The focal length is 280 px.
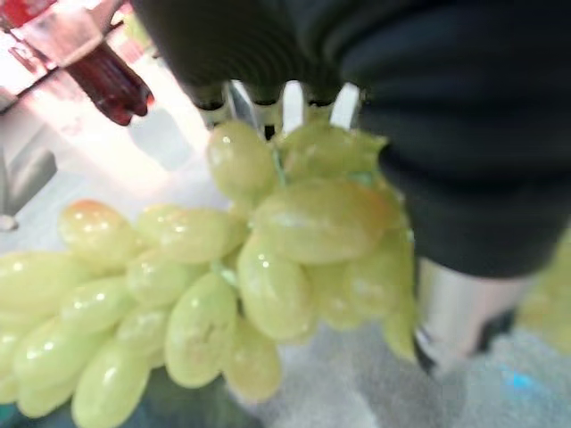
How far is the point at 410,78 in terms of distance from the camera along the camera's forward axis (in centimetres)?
4.8

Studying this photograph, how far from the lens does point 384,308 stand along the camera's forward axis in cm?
9.0

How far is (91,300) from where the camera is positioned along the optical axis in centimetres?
10.1

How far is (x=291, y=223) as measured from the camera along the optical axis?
8.4cm

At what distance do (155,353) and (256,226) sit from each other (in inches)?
2.56

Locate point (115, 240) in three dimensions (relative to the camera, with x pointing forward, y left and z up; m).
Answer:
(0.105, 0.066, -0.004)

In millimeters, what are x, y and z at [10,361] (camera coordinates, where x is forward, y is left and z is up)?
(102, 104, -49)

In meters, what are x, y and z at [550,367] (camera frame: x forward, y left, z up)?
(0.099, -0.092, -0.049)

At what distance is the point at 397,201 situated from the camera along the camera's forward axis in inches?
3.71

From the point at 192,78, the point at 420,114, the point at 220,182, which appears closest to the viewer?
the point at 420,114

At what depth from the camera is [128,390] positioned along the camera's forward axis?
0.10m

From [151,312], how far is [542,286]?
4.94 inches

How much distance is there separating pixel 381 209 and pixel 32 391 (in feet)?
0.45

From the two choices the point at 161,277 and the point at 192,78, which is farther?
the point at 161,277

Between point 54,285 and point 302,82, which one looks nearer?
point 302,82

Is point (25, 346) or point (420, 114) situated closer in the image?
point (420, 114)

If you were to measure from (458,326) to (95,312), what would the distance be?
0.12 meters

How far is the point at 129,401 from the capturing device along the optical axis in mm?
102

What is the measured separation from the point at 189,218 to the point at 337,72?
65 millimetres

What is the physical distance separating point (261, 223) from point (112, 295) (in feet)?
0.21

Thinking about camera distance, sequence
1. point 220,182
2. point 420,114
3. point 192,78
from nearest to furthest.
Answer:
point 420,114 → point 192,78 → point 220,182

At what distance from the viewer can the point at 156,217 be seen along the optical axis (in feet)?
0.34

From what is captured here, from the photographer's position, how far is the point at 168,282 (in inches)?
3.99
